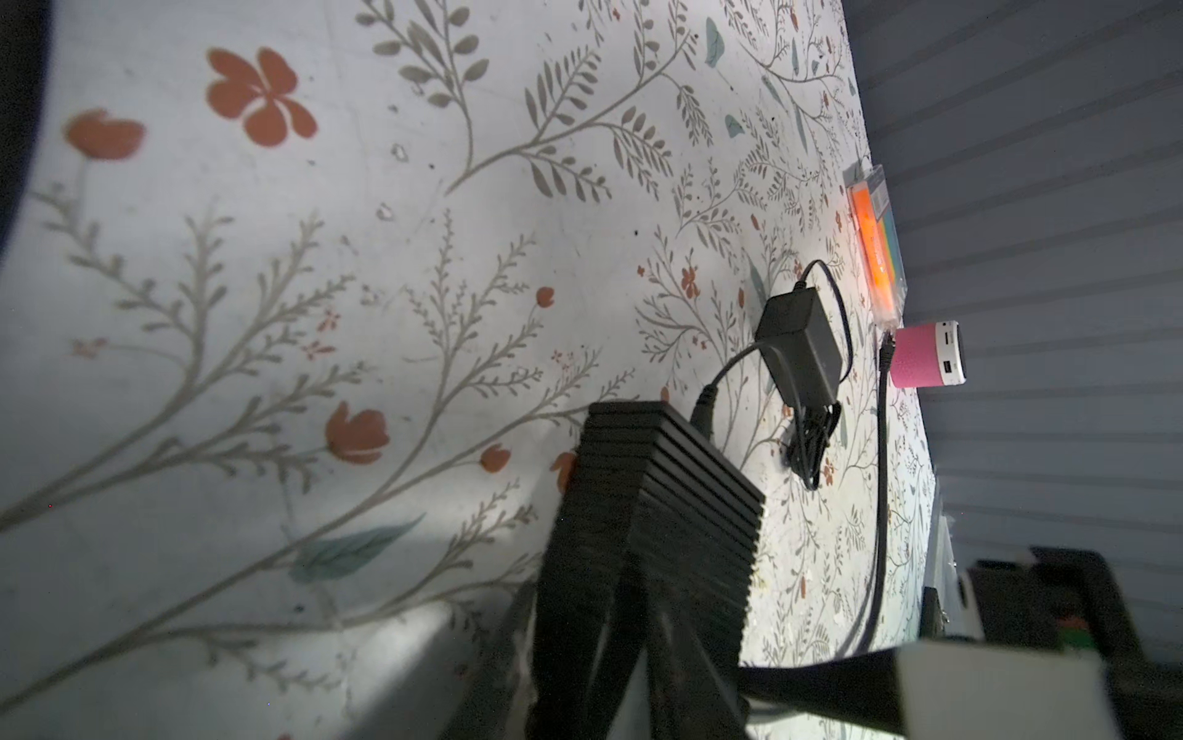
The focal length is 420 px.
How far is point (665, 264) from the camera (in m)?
0.164
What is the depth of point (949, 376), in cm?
41.3
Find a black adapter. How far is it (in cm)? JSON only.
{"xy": [795, 337], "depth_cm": 20.3}
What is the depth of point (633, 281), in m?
0.148
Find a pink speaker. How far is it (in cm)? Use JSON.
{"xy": [926, 363], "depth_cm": 41.9}
